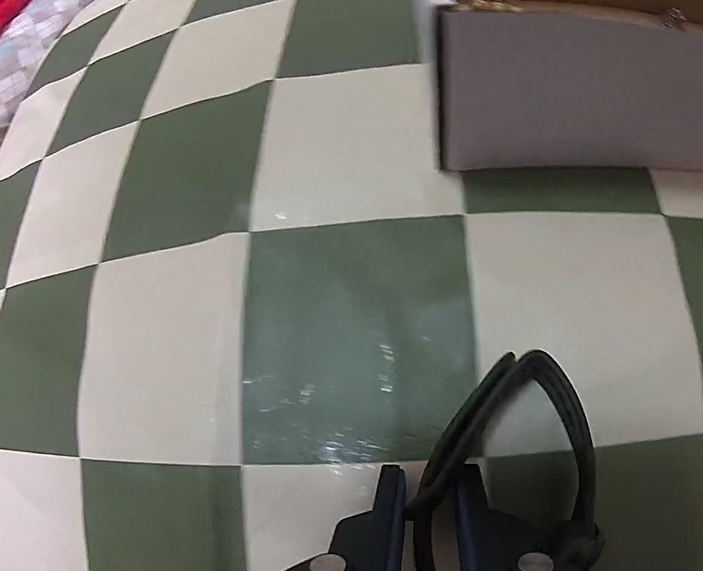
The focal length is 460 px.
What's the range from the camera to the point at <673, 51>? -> Roughly 9.2 centimetres.
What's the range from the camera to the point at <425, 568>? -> Roughly 11.0 centimetres.
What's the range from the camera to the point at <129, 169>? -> Roughly 19.3 centimetres.
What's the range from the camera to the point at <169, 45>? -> Roughly 23.0 centimetres.
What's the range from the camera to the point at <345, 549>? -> Roughly 8.2 centimetres.
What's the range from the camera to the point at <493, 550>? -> Roughly 7.6 centimetres.
